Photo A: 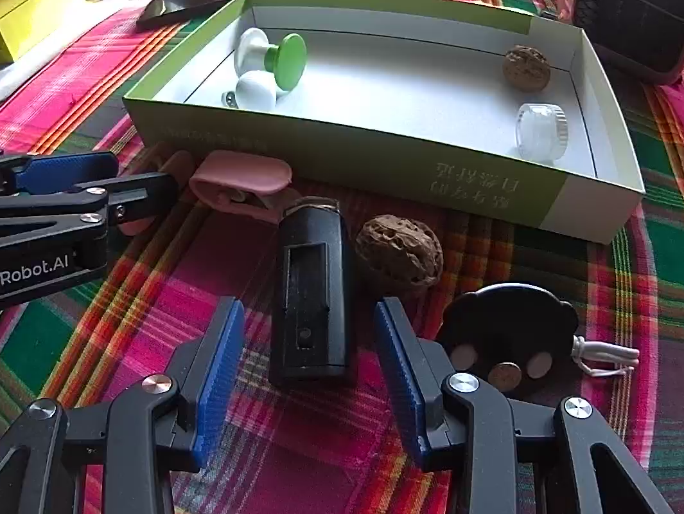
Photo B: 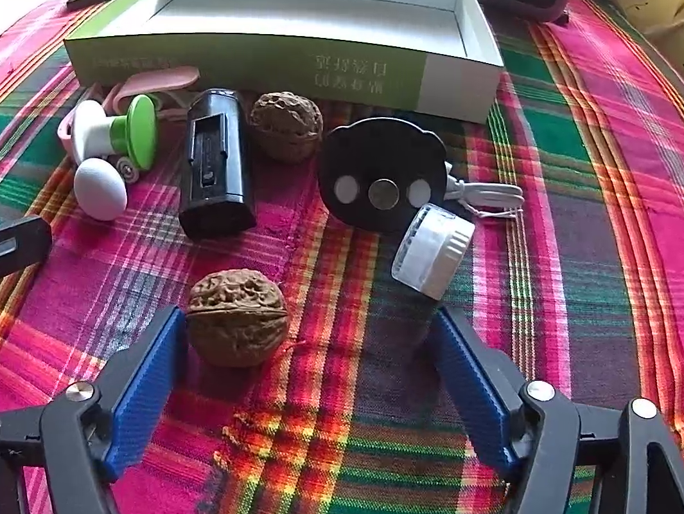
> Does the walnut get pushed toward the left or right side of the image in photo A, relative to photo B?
right
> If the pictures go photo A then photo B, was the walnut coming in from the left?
no
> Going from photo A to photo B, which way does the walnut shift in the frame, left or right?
left
